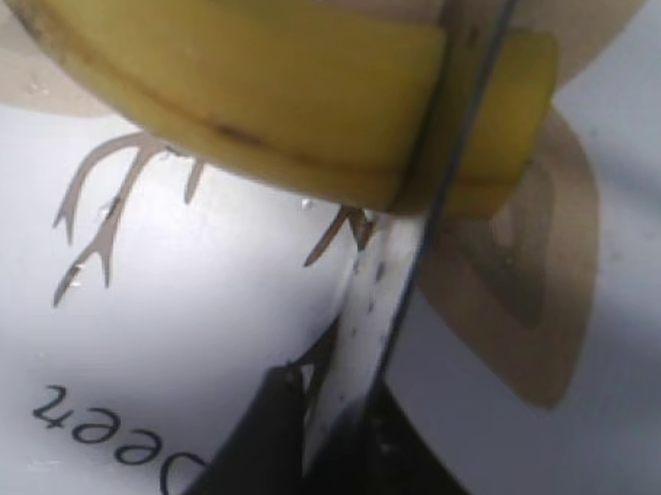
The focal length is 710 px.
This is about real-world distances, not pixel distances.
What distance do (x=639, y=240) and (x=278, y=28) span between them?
0.080 meters

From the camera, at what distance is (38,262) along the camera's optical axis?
127mm

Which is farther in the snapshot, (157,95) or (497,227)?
(497,227)

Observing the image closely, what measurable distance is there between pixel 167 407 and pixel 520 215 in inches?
2.92

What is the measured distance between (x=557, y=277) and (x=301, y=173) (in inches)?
2.34

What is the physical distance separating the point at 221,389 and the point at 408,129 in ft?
0.211

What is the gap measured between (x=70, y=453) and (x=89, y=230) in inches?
1.69

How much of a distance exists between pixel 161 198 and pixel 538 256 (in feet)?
0.227

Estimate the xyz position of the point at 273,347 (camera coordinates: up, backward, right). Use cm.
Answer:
(-1.9, -13.2, -1.1)

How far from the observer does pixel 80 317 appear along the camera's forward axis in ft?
0.423

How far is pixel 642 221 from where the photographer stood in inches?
5.23

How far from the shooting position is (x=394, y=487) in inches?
3.25

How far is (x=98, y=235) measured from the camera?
12.6 cm

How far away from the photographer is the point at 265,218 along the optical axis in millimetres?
128

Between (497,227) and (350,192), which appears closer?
(350,192)

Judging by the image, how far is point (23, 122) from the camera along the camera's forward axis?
122mm

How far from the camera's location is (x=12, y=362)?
130mm

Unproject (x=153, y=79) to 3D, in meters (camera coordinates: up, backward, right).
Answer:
(0.022, -0.092, -0.023)

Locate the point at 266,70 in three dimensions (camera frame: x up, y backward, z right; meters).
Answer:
(0.023, -0.093, -0.008)

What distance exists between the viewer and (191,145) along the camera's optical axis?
0.327ft
